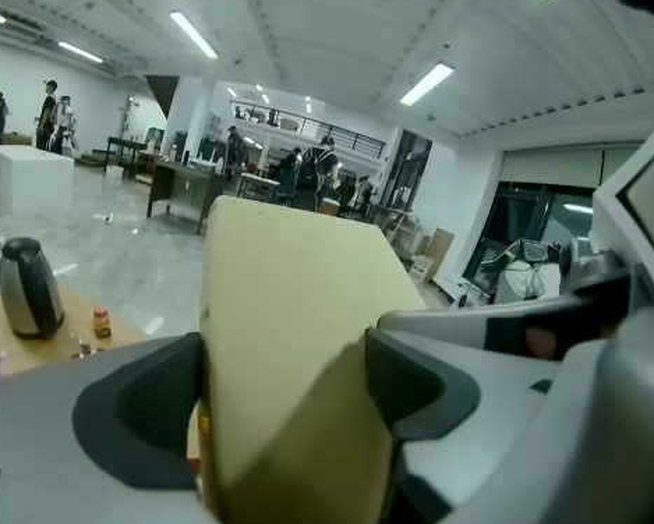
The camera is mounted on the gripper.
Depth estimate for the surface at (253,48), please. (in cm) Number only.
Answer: 219
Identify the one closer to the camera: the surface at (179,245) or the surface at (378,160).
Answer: surface at (179,245)
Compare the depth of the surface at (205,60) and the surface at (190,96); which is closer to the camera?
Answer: surface at (205,60)
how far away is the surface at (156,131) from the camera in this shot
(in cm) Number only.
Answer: 355
